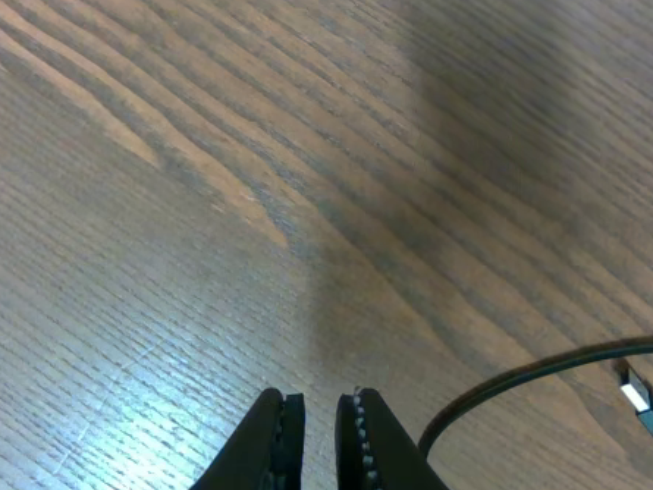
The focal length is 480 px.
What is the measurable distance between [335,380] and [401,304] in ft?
0.130

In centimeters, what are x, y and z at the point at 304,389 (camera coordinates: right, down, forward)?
(-0.9, 5.6, 18.5)

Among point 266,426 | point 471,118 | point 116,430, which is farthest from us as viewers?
point 471,118

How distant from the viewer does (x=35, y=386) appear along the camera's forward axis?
0.590ft

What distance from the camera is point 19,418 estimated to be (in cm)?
17.8

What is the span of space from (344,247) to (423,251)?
0.105 ft

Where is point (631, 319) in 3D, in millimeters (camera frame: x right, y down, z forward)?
(125, 30, 195)

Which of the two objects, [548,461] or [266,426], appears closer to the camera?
[266,426]

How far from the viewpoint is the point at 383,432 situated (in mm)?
74

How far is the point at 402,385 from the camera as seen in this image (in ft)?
0.615

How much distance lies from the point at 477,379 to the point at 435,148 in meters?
0.095

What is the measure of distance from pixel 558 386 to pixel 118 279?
180mm

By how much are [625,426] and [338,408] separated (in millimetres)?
117

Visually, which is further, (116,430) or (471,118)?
(471,118)

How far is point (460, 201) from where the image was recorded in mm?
196

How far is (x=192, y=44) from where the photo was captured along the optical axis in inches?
7.72

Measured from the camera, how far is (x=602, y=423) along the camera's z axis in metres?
0.191

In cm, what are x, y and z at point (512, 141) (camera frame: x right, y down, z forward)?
(7.8, -4.3, 20.0)

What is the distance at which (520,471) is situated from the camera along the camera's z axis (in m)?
0.187

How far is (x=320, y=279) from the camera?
190 mm

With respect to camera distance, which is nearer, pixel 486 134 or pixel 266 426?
pixel 266 426

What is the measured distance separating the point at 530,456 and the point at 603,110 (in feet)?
0.483

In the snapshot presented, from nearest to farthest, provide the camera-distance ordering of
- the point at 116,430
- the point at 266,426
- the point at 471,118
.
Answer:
the point at 266,426, the point at 116,430, the point at 471,118
